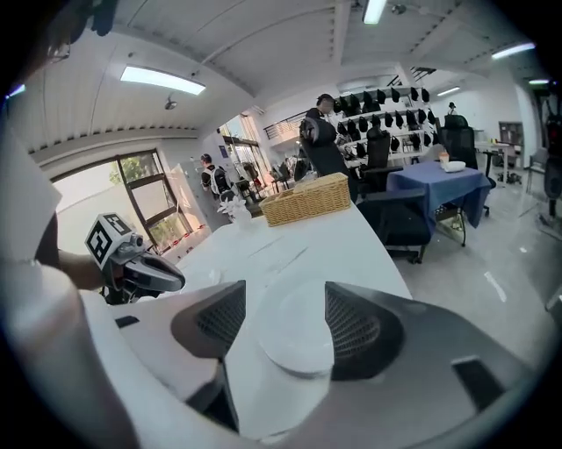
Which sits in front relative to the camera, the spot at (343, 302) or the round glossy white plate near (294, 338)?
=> spot at (343, 302)
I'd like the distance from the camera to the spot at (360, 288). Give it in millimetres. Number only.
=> 70
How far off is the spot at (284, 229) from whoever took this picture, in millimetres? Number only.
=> 431
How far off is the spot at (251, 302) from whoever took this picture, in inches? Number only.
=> 8.1
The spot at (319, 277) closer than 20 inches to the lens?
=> yes
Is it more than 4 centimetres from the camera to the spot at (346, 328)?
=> yes
